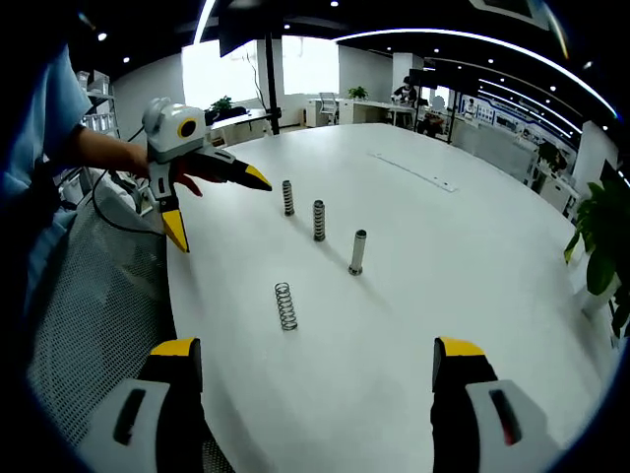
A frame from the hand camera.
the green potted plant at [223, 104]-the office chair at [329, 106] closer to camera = the green potted plant
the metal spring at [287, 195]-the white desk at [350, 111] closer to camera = the metal spring
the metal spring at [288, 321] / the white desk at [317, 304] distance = 0.04 m
